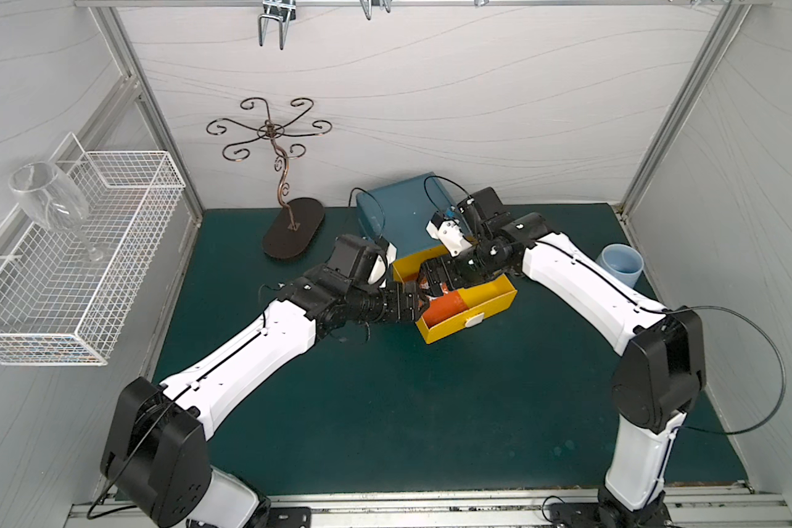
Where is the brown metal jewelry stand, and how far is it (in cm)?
(296, 222), 117.0 cm
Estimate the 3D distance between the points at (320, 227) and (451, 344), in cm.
51.8
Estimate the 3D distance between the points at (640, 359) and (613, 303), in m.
0.078
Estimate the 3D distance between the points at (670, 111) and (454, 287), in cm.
71.4
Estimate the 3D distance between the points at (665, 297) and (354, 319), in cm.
85.8
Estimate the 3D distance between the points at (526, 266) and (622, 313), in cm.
13.8
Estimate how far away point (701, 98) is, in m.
0.985
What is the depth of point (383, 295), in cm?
72.7
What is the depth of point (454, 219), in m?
0.807
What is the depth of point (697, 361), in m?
0.517
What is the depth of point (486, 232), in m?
0.685
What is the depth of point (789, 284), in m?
0.769
